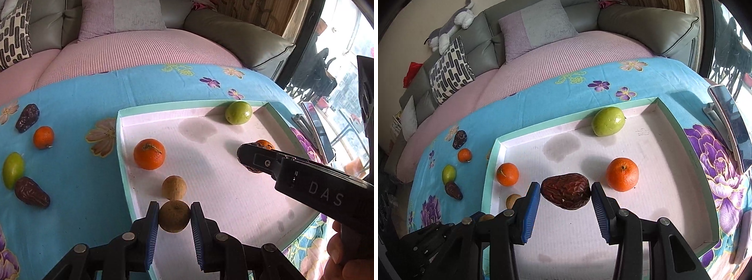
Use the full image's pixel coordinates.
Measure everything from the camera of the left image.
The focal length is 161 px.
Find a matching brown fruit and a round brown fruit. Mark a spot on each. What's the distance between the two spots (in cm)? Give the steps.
Matching brown fruit: at (174, 187), depth ≈ 15.7 cm
Round brown fruit: at (174, 219), depth ≈ 11.0 cm
Gap in the image plane ≈ 1.6 cm
Depth gap = 15.7 − 11.0 = 4.7 cm
Total distance = √(gap in the image plane² + depth gap²) = √(1.6² + 4.7²) = 5.0 cm
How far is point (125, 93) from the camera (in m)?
0.265
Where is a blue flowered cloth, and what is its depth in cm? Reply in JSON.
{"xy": [70, 105], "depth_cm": 23.5}
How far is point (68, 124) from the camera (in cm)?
21.3
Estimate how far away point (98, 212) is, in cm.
15.5
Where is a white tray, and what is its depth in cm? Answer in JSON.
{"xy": [196, 102], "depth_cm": 23.1}
